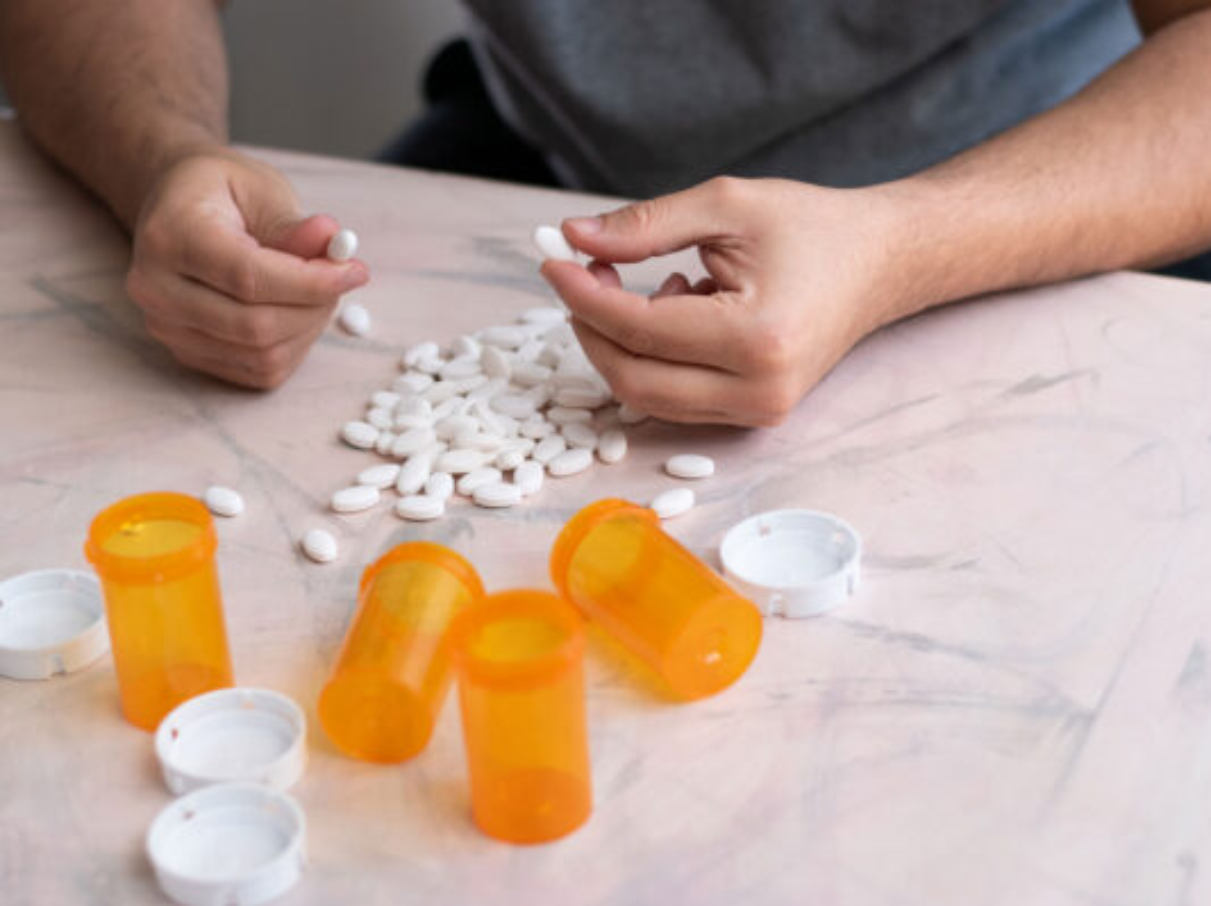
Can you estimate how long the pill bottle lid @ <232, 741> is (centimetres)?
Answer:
I make the pill bottle lid @ <232, 741> about 3.9 cm.
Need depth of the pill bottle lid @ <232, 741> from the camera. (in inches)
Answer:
Approximately 22.9 in.
